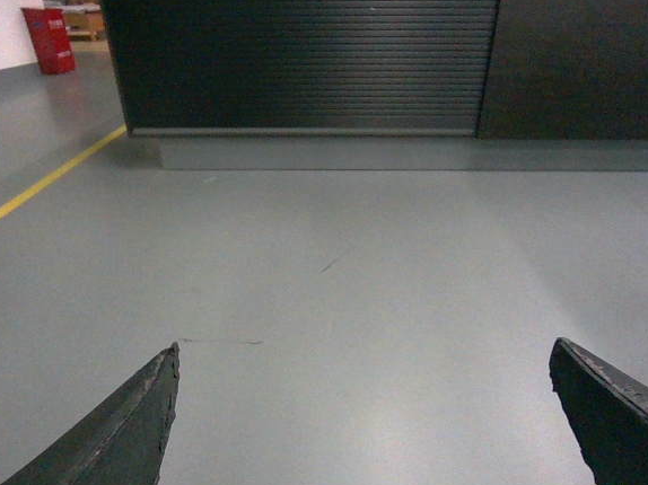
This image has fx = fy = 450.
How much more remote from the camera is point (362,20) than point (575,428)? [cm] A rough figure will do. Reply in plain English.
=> Close to 149 cm.
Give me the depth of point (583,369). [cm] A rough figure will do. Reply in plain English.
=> 9 cm from the camera.
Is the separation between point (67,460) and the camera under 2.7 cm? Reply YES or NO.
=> NO.
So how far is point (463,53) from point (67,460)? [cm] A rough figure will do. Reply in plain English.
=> That's roughly 176 cm.
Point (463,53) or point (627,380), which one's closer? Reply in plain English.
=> Going with point (627,380).
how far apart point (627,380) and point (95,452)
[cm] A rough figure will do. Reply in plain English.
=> Straight line: 9 cm.
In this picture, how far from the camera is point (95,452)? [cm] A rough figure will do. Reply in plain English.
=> I'd estimate 7 cm.
